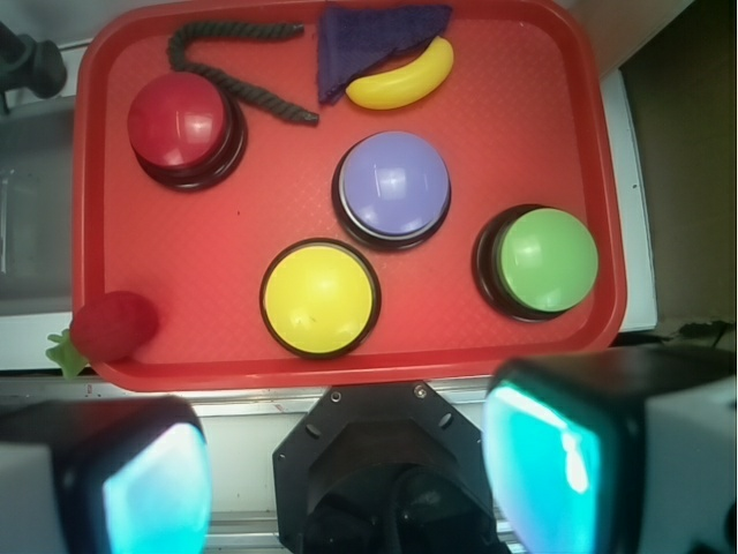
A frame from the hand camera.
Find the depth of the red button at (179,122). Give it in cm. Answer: 27.2 cm
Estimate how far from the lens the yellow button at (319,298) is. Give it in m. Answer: 0.263 m
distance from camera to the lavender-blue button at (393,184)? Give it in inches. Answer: 10.5 in
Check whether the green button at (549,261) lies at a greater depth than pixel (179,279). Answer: No
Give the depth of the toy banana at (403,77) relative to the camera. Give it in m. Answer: 0.283 m
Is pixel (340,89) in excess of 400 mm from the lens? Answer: No
